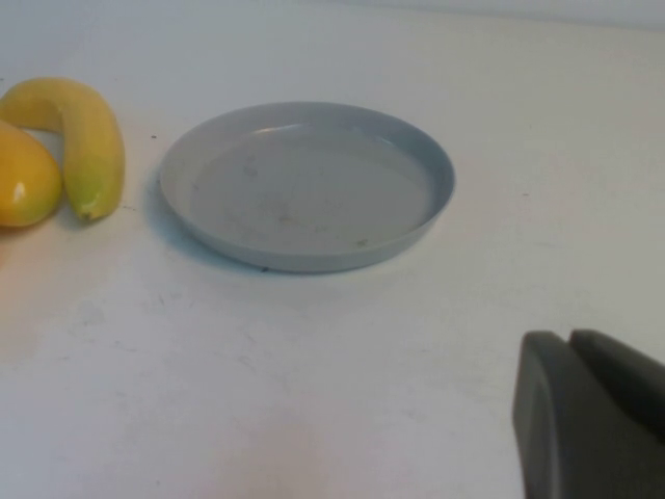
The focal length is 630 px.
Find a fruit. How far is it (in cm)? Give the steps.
Position in the image: (21, 179)
Edges: (31, 136), (31, 225)
Size in pixels = 225 − 136 = 89 px
Real size ≈ 5.5 cm
Distance = focal length × real size / size in pixels = 630 × 5.5 / 89 = 38.9 cm
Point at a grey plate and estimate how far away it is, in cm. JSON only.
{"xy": [312, 256], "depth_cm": 34.9}
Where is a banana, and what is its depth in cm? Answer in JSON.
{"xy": [90, 135], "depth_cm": 40.2}
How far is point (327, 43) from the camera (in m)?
0.651
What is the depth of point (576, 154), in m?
0.485
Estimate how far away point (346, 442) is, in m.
0.276
